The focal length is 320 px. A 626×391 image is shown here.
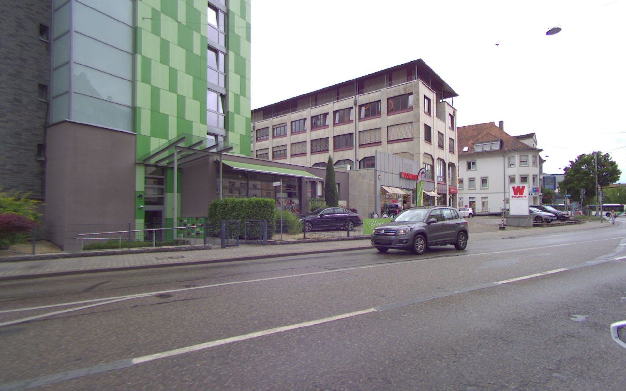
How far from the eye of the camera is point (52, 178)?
13.9 metres

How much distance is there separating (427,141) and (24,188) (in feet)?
110

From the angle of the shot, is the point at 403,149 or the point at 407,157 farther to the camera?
the point at 403,149

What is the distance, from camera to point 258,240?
44.4ft

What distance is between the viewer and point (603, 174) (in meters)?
51.2

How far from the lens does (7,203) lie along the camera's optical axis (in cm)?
1099

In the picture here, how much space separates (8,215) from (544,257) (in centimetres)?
1558

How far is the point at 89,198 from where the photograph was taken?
1426 cm

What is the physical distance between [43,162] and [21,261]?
7508 mm

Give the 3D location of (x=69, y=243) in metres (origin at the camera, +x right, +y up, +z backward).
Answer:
(-10.36, -1.85, -13.55)

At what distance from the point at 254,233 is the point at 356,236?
506cm

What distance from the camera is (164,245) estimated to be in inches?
450

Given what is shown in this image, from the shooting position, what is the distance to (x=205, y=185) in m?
17.1

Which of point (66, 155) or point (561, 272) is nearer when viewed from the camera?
point (561, 272)

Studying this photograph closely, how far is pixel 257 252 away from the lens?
10.7 meters

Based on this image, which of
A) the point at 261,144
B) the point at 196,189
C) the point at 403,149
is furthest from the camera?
the point at 261,144

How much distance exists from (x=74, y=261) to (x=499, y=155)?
63109 millimetres

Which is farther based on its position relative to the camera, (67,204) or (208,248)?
(67,204)

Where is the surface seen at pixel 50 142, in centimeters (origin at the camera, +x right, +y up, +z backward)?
(-1164, 234, -1411)

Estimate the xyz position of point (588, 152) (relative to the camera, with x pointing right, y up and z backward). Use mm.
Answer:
(45245, 7306, -53278)

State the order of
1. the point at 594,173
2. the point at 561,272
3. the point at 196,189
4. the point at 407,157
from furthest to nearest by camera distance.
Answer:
the point at 594,173, the point at 407,157, the point at 196,189, the point at 561,272

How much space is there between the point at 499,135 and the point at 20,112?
2598 inches

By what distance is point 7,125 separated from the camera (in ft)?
44.1
